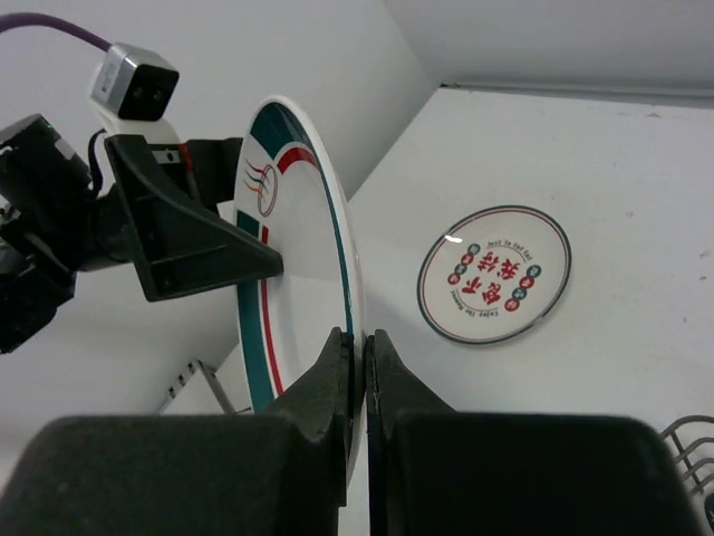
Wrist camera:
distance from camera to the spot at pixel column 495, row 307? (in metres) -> Roughly 0.524 m.
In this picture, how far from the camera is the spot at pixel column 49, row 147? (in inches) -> Roughly 11.4 in.
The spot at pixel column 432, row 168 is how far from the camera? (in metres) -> Roughly 0.737 m.
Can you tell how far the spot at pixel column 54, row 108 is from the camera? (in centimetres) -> Roughly 62.9 cm.
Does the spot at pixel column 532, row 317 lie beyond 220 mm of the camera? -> Yes.
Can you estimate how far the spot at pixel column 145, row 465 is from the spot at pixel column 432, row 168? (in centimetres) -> Roughly 74.2 cm.
